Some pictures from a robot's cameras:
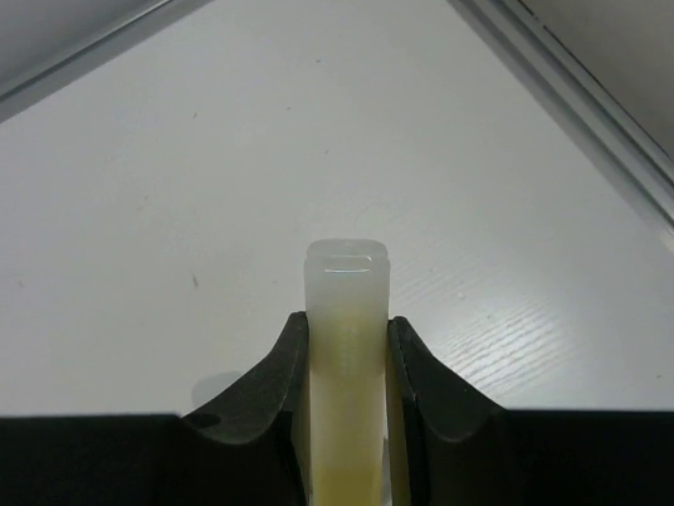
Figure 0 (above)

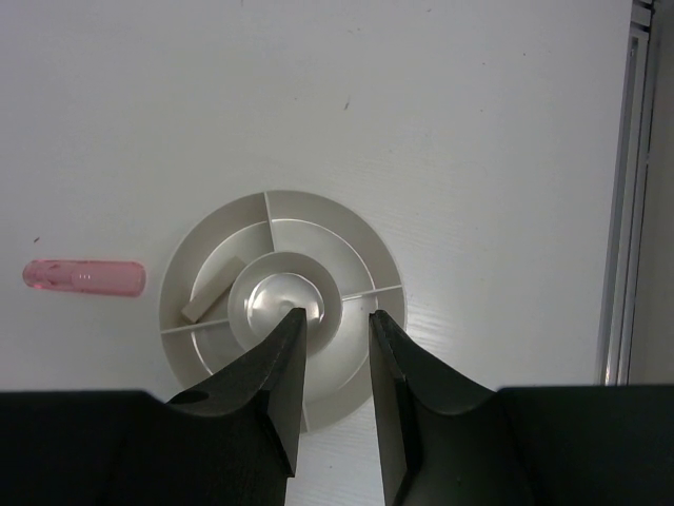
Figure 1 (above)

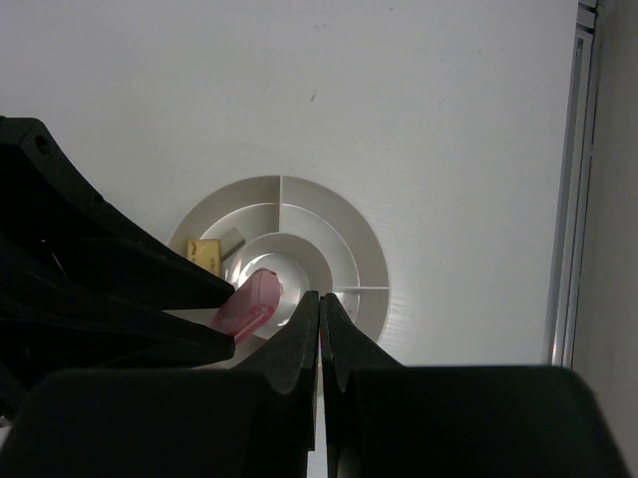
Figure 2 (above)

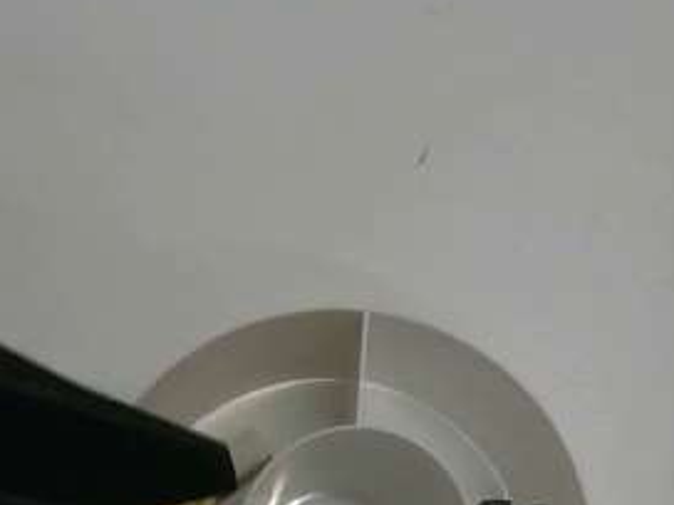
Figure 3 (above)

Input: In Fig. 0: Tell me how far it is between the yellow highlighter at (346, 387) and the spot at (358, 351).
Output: 1.1 centimetres
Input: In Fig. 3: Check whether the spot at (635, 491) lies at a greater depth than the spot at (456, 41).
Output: no
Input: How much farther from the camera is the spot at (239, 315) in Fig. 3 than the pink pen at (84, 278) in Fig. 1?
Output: 8.1 centimetres
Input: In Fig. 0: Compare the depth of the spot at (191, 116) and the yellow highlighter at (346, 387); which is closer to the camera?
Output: the yellow highlighter at (346, 387)
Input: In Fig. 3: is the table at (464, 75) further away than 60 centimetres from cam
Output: no
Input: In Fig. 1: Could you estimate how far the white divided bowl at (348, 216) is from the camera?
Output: 26.7 centimetres
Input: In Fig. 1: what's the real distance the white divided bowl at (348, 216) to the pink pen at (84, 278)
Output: 21.1 centimetres
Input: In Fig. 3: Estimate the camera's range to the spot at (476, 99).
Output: 44.6 centimetres
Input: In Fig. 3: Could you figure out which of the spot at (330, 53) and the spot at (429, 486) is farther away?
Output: the spot at (330, 53)
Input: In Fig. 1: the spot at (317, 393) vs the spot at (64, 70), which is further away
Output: the spot at (64, 70)
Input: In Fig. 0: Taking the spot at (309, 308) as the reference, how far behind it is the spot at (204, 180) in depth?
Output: 22.4 centimetres
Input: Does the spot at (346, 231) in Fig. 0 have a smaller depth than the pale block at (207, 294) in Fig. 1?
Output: no
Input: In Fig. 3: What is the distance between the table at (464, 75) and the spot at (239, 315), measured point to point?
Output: 15.2 centimetres
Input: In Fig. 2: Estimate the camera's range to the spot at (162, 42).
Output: 35.1 centimetres
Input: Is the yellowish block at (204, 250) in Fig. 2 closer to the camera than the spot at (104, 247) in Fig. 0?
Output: yes
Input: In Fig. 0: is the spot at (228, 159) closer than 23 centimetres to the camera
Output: no
